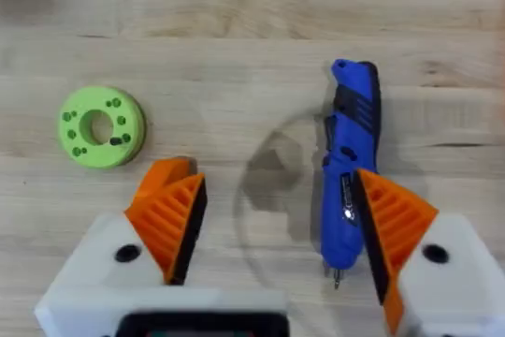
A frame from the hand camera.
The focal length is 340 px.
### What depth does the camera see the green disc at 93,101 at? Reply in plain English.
It's about 14.3 inches away.

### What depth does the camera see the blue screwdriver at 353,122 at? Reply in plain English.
It's about 12.8 inches away.

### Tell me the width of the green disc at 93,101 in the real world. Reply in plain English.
I'd put it at 3.6 inches.

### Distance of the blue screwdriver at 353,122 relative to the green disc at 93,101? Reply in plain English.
It comes to 10.7 inches.

